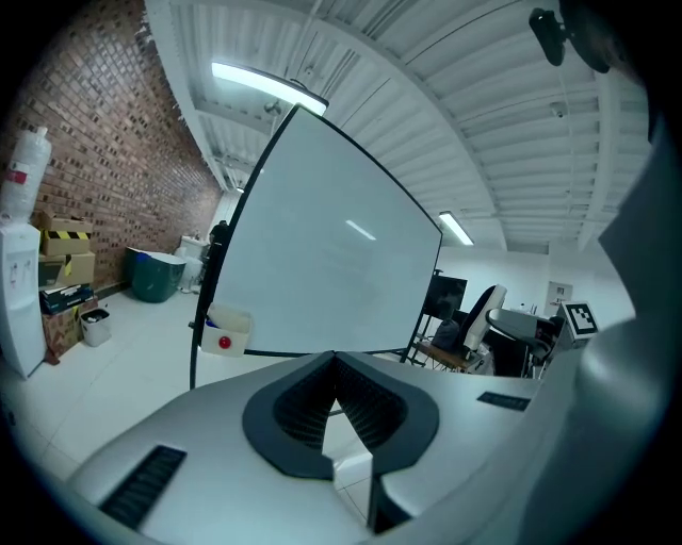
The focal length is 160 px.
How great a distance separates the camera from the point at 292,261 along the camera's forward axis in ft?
1.667

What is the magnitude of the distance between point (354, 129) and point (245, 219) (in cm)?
209.0

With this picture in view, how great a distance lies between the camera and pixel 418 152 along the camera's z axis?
5.503 feet

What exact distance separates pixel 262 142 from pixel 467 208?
379.3 centimetres

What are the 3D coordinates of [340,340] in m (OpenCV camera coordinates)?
(0.012, 0.324, 0.676)

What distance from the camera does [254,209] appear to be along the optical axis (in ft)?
1.369

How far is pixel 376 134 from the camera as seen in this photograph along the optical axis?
1640 mm

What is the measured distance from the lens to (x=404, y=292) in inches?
35.30

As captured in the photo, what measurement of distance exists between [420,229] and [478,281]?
3121 mm

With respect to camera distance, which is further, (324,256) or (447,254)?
(447,254)

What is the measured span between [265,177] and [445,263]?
13.916ft

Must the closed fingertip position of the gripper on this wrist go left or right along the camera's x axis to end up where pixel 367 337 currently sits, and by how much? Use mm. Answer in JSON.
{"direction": "right", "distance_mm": 142}

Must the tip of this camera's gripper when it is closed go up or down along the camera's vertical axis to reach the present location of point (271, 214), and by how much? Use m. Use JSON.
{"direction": "up", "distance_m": 0.210}

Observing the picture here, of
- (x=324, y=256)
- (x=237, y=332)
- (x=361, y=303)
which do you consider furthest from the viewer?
(x=361, y=303)

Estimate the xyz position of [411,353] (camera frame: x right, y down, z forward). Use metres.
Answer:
(1.490, 1.750, 2.841)

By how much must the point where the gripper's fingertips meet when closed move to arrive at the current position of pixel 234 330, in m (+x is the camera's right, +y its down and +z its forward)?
(-0.281, 0.116, 0.261)

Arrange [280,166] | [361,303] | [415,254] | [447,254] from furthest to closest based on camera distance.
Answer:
[447,254] → [415,254] → [361,303] → [280,166]

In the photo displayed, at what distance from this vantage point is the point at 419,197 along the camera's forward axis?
262.4 centimetres

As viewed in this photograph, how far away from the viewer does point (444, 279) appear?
235.8 centimetres

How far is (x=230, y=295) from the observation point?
41.6cm

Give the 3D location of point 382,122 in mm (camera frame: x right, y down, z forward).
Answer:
(507, -1652, 1440)

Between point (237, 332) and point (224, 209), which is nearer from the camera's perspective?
point (237, 332)

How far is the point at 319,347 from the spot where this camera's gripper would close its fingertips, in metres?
0.584

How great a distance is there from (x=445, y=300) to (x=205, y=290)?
9.283ft

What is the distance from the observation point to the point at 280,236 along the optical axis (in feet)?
1.555

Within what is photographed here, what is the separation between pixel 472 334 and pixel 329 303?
1.608ft

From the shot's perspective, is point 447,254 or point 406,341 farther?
point 447,254
